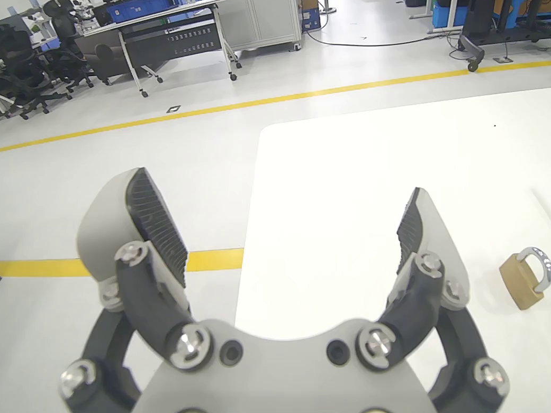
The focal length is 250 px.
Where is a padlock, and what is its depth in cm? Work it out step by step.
Position in the image: (518, 281)
Endpoints: (516, 253), (542, 298)
Apparent size = sqrt((542 - 516)**2 + (298 - 253)**2) = 52 px
Real size ~ 4.3 cm
Depth = focal length * real size / apparent size = 250 * 4.3 / 52 = 20.7 cm
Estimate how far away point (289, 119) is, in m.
1.927
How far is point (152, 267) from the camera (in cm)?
7.8
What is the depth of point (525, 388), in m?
0.188
